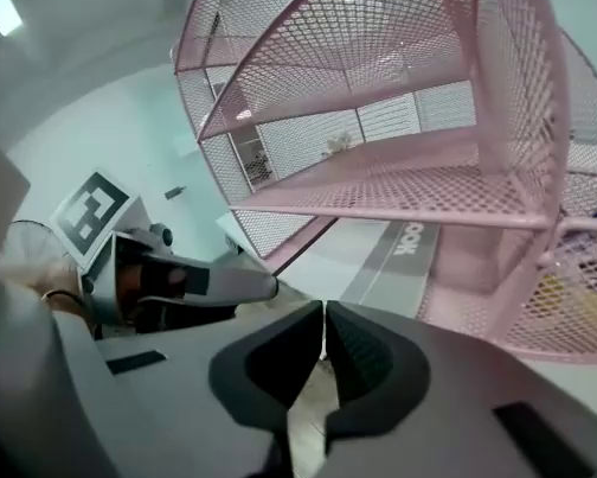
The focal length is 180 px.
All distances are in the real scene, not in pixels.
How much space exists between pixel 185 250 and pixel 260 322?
2136mm

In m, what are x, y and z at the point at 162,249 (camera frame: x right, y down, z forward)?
(-0.136, 0.013, 0.164)

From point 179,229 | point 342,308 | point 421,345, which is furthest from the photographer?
point 179,229

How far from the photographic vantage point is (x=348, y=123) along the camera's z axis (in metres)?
0.645

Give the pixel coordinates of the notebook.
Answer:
[389, 259]

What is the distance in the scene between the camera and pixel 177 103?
148.8cm

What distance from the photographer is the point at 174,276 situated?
0.122 metres

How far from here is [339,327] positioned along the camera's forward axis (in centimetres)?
9.2

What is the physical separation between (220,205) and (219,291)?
2.062 m

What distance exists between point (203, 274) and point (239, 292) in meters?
0.032

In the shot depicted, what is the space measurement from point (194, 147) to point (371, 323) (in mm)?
2246

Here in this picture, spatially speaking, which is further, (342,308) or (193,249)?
(193,249)

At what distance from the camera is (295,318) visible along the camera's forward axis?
0.292 feet

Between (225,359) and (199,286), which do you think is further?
(199,286)

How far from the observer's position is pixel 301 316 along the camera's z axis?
92 mm

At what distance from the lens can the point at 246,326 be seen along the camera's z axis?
0.078 metres

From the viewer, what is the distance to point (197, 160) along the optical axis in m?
1.747

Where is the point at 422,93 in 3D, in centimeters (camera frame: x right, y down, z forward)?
(38.5, -46.5, 37.5)
